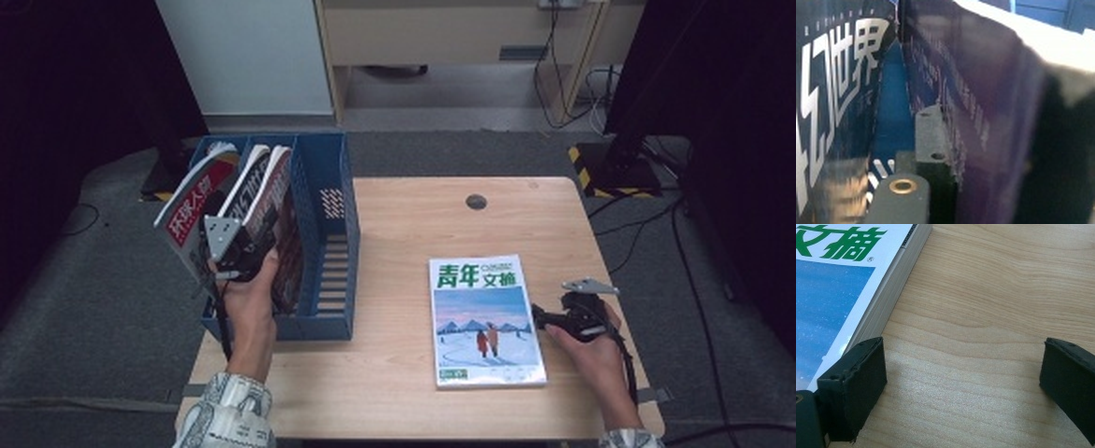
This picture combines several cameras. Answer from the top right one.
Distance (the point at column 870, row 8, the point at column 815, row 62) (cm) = 8.5
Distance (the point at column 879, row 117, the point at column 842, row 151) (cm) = 8.8
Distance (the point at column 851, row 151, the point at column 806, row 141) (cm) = 7.9
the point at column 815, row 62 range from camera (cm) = 10.0
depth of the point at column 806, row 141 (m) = 0.095
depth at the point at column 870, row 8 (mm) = 175
